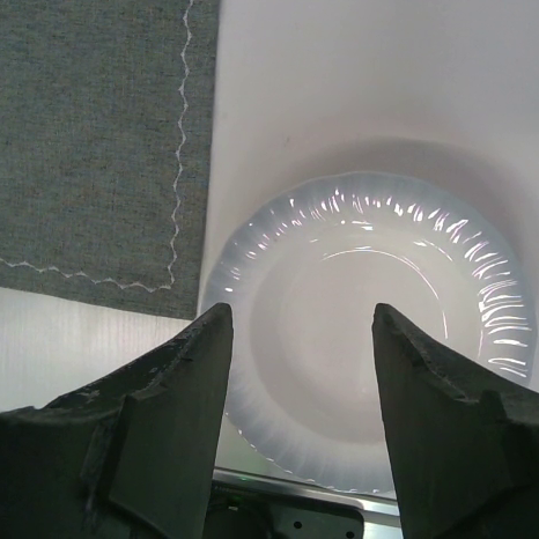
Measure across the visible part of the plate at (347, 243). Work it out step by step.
True size ≈ 20.5 cm
Edges: (232, 423), (486, 221)
Apparent size = √((486 − 232)² + (423 − 221)²) = 325 px
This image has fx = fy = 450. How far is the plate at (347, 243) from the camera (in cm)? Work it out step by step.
Depth = focal length × true size / apparent size = 450 × 20.5 / 325 = 28.4 cm
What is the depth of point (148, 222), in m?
0.325
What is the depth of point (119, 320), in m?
0.340
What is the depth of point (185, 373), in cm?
9.0
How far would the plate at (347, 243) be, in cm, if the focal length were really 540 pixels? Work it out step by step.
Depth = focal length × true size / apparent size = 540 × 20.5 / 325 = 34.1 cm
